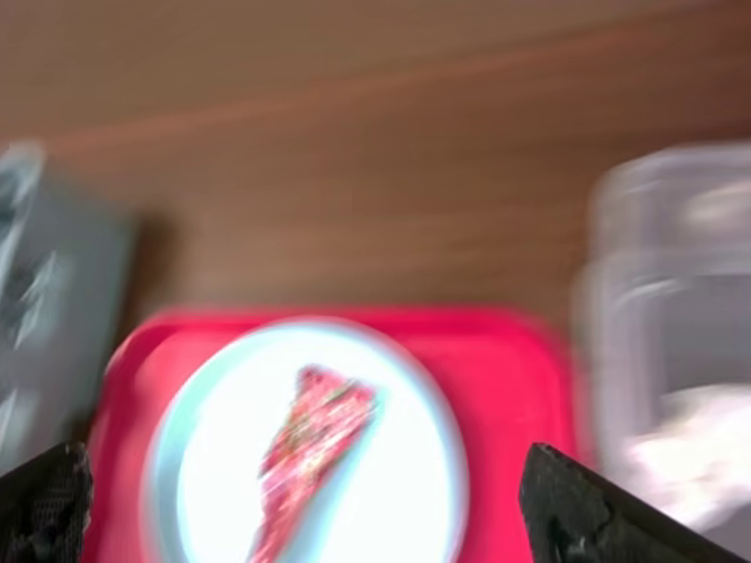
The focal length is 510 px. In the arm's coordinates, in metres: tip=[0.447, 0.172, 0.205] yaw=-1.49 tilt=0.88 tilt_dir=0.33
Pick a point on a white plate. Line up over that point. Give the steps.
White plate: pixel (388, 509)
Where the gripper would land: (416, 489)
Error right in the picture ≈ -0.016 m
Error up in the picture ≈ -0.010 m
Picture right, in the arm's axes = (cos(yaw), sin(yaw)) = (cos(-1.49), sin(-1.49)) = (0.081, -0.997)
Picture up, in the arm's axes = (-sin(yaw), cos(yaw)) = (0.997, 0.081)
Move = error right × picture right + error up × picture up = -0.016 × (0.081, -0.997) + (-0.010) × (0.997, 0.081) = (-0.011, 0.015) m
New position = tip + move = (0.447, 0.172) + (-0.011, 0.015) = (0.436, 0.187) m
Distance to move = √((-0.011)² + 0.015²) = 0.019 m
Lined up before moving (within 0.02 m)? 0.019 < 0.02, so yes
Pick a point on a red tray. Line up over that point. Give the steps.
Red tray: pixel (499, 369)
Where the gripper would land: (416, 489)
Error right in the picture ≈ 0.051 m
Error up in the picture ≈ 0.063 m
Picture right, in the arm's axes = (cos(yaw), sin(yaw)) = (cos(-1.49), sin(-1.49)) = (0.081, -0.997)
Picture up, in the arm's axes = (-sin(yaw), cos(yaw)) = (0.997, 0.081)
Move = error right × picture right + error up × picture up = 0.051 × (0.081, -0.997) + 0.063 × (0.997, 0.081) = (0.067, -0.046) m
New position = tip + move = (0.447, 0.172) + (0.067, -0.046) = (0.514, 0.126) m
Distance to move = √(0.067² + (-0.046)²) = 0.081 m
Lined up before moving (within 0.02 m)? 0.081 ≥ 0.02, so no
